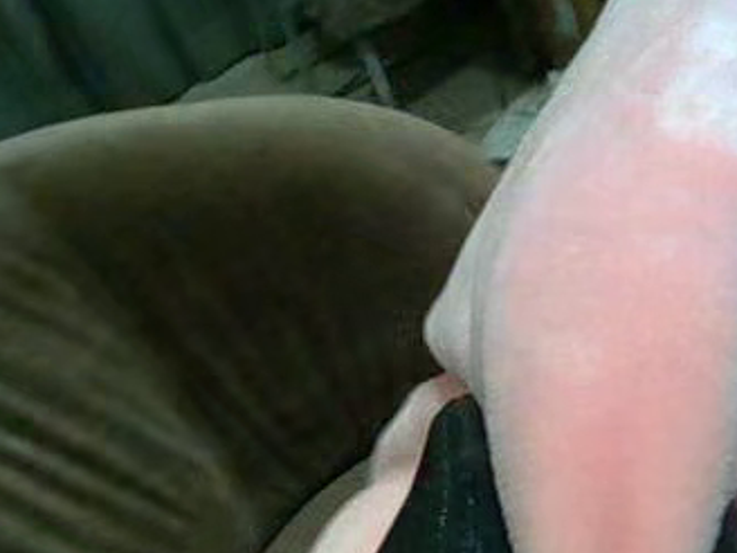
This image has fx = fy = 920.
The spot at pixel [201, 340]: less than 340 millimeters from camera? Write 1 for yes and 0 for no.
=> 0
Distance, the spot at pixel [201, 340] to the spot at pixel [686, 189], in millimeters?
=> 648 millimeters
What distance is there between the spot at pixel [349, 304] and the spot at pixel [677, 243], in millimeters?
=> 653 millimeters
Tell me if the spot at pixel [686, 189] is farther away than the spot at pixel [203, 446]. Write 1 for yes and 0 for no.
=> 0
The spot at pixel [306, 239] and the spot at pixel [677, 243]: which one is nearer to the camera?
=> the spot at pixel [677, 243]
